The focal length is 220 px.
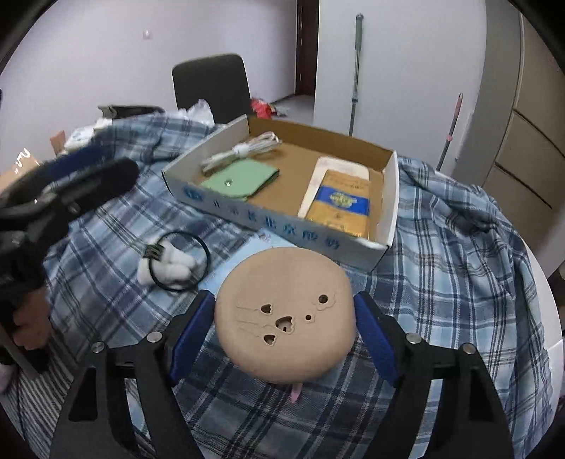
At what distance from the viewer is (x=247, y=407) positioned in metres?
0.107

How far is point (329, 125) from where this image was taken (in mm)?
1212

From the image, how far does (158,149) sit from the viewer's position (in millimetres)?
278

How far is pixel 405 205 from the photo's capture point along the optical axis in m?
0.239

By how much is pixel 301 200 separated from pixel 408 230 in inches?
5.06

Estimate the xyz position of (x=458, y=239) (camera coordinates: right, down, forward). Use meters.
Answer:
(0.216, 0.005, 0.200)

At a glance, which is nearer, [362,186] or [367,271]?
[367,271]

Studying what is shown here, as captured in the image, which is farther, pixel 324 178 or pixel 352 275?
pixel 324 178

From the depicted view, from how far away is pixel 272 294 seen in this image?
0.343 feet

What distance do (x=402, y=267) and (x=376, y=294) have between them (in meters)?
0.039

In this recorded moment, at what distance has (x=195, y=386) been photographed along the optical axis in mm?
114

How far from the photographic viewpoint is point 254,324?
0.312 ft

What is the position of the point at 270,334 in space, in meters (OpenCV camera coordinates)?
(-0.005, 0.046, 0.093)

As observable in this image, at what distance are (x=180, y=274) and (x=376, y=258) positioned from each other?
155 mm

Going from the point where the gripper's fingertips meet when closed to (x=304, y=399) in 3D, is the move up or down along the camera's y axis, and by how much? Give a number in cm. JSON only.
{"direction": "down", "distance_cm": 7.0}

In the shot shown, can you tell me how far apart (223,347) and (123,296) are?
13.3 cm

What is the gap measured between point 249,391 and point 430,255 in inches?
8.19

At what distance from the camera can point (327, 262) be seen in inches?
4.62

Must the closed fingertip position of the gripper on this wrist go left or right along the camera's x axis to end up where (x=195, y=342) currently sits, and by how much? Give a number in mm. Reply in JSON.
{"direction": "left", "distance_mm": 39}

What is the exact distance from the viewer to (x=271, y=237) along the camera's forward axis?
6.69 inches

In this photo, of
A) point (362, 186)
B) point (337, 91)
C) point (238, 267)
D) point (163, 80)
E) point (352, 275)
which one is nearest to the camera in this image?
point (238, 267)

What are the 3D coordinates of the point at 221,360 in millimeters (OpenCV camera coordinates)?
(-42, 86, 129)

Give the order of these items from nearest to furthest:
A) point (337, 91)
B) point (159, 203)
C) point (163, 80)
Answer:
point (159, 203) < point (337, 91) < point (163, 80)

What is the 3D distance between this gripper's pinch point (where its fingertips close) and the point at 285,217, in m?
0.067

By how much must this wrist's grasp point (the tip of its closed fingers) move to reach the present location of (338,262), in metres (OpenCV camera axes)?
(0.049, -0.014, 0.055)

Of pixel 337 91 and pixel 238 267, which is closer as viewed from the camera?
pixel 238 267

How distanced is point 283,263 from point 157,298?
122mm
